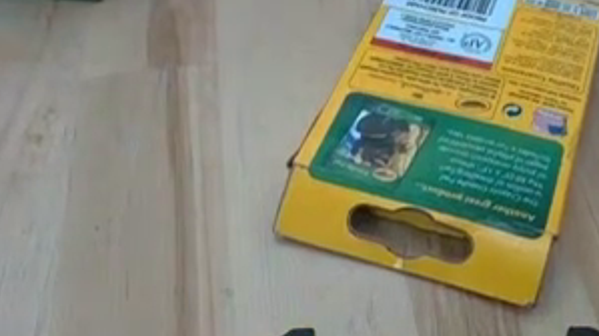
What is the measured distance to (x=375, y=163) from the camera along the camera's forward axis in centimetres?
17.1

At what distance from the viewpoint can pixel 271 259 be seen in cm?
16.5

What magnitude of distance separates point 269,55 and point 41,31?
0.078 m

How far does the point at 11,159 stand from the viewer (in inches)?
7.75

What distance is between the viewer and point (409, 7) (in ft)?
0.697

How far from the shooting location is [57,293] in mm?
165

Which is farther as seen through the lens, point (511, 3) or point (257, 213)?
point (511, 3)

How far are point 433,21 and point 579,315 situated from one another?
0.105m

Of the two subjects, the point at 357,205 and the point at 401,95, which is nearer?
the point at 357,205

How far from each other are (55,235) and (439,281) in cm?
10.0

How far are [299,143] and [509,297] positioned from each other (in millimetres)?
75

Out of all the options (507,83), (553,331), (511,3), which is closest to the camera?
(553,331)

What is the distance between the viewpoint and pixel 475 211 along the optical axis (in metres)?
0.158

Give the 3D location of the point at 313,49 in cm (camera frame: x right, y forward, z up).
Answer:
(0.5, 21.7, 3.8)

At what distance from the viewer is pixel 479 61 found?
0.193 m

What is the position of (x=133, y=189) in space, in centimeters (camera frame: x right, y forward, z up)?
(-4.4, 18.4, -0.6)

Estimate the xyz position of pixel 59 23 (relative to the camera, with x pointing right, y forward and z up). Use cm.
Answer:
(-8.0, 23.7, 4.8)

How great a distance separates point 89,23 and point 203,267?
11.2 centimetres

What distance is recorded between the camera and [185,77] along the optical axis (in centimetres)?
21.3

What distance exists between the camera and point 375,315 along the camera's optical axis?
15.1 centimetres

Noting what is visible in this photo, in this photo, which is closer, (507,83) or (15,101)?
(507,83)

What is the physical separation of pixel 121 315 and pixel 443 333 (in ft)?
0.251

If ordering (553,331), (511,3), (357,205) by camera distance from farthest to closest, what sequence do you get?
(511,3), (357,205), (553,331)
